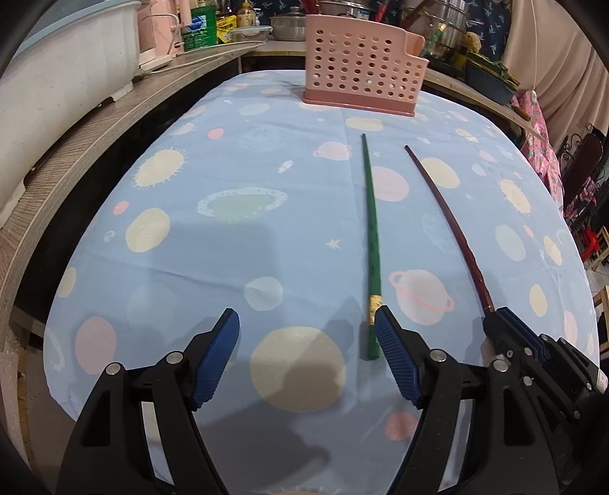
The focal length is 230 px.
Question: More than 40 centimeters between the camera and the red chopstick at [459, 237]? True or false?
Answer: false

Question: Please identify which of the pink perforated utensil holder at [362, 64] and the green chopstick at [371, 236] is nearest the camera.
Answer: the green chopstick

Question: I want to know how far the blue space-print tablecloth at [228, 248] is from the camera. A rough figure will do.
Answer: approx. 16 centimeters

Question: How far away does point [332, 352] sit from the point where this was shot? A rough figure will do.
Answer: approx. 12 centimeters

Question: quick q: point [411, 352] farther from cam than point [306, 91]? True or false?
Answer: false

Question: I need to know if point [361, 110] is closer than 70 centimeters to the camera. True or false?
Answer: true

